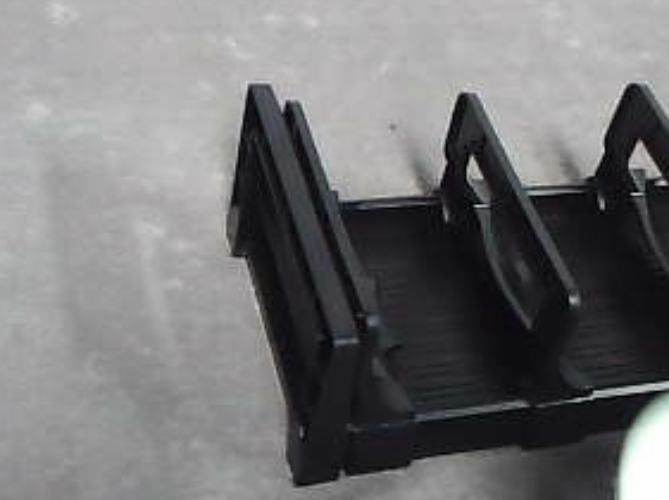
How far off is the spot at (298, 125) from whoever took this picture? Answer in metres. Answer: 0.372 metres
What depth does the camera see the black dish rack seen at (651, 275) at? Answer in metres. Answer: 0.436 metres
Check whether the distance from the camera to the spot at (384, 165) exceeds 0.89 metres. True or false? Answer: false
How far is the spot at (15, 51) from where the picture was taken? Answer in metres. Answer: 0.491 metres
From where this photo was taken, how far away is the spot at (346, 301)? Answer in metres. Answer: 0.322 metres
